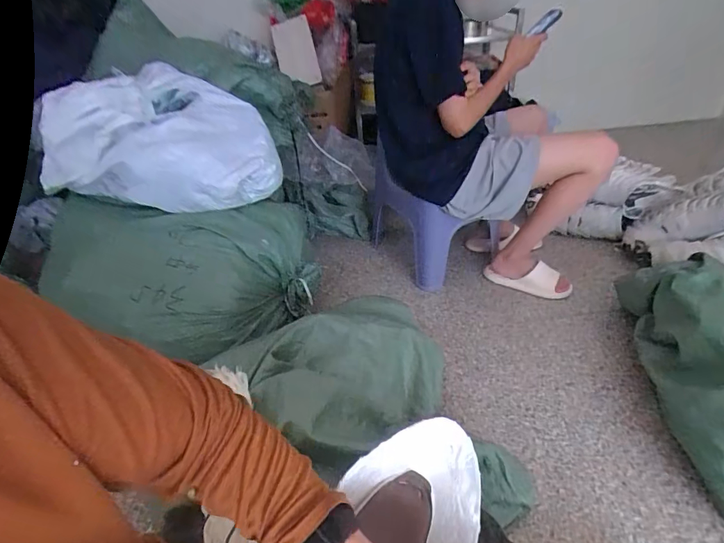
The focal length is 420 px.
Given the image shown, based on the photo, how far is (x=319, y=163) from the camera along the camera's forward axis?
5.856ft

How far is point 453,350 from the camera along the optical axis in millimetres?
1188

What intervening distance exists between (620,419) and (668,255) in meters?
0.68

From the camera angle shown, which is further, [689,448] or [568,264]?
[568,264]

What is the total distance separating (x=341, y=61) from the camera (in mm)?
2017

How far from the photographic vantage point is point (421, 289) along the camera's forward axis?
4.686ft

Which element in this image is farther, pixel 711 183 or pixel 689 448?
pixel 711 183

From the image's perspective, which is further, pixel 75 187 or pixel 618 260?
pixel 618 260

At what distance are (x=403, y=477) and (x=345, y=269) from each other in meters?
1.11

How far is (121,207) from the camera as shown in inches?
45.79

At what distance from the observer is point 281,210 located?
4.159 ft

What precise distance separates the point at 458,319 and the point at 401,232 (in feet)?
1.41

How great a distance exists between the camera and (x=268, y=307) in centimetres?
109.3

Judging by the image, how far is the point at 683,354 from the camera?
932mm

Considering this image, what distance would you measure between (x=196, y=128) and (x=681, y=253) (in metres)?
1.54

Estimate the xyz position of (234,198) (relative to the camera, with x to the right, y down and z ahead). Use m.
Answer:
(-0.362, -0.206, 1.184)

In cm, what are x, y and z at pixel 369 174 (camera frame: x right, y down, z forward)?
(3.0, -40.3, 173.6)

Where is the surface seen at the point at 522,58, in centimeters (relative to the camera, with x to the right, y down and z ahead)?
(42.7, -56.5, 110.6)

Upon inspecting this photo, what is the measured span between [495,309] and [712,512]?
0.66 meters

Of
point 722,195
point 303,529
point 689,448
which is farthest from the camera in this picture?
point 722,195

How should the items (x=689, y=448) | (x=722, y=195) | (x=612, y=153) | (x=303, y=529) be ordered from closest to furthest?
(x=303, y=529)
(x=689, y=448)
(x=612, y=153)
(x=722, y=195)

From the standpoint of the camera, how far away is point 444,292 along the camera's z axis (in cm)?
140.2

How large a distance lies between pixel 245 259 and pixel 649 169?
137.9 cm
